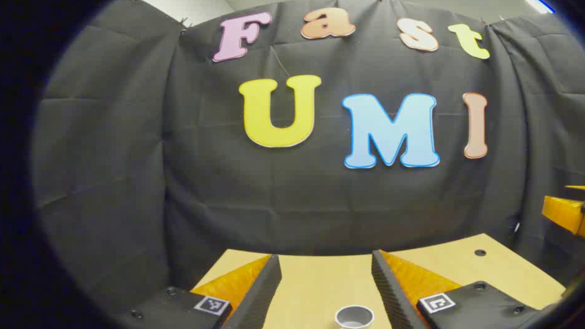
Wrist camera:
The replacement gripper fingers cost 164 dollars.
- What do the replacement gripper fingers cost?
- 164 dollars
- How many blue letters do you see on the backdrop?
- One blue letter
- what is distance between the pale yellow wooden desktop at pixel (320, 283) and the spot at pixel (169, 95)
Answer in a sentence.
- The pale yellow wooden desktop at pixel (320, 283) and the spot at pixel (169, 95) sit about 1377 mm from each other.
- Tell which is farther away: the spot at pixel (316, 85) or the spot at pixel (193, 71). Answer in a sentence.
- Of the spot at pixel (316, 85) and the spot at pixel (193, 71), the one farther from the camera is the spot at pixel (193, 71).
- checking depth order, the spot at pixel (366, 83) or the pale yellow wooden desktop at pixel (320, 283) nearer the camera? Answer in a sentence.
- Between the spot at pixel (366, 83) and the pale yellow wooden desktop at pixel (320, 283), the one closer to the camera is the pale yellow wooden desktop at pixel (320, 283).
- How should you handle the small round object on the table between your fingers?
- Close your fingers around it gently and keep it upright so it doesn't tip over.
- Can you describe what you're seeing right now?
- I see a pale tabletop with a small round object between two gripper fingers, in front of a black cloth backdrop decorated with colourful letters.
